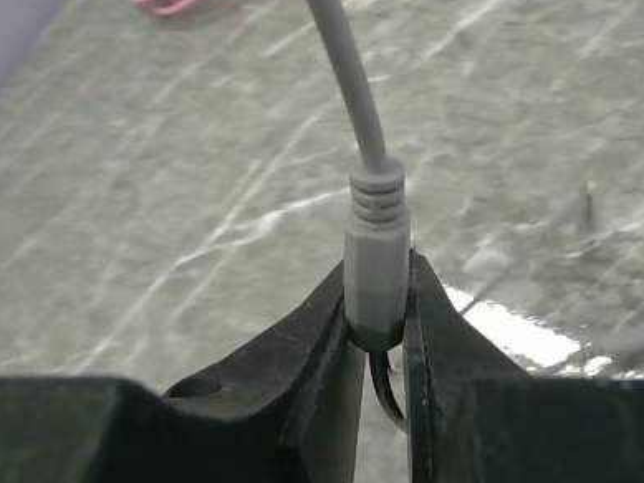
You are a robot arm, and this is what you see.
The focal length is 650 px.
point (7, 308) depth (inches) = 19
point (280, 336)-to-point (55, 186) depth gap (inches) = 16
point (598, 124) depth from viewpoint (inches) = 11
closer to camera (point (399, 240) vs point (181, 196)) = point (399, 240)
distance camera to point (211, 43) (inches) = 19
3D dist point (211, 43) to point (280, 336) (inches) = 17
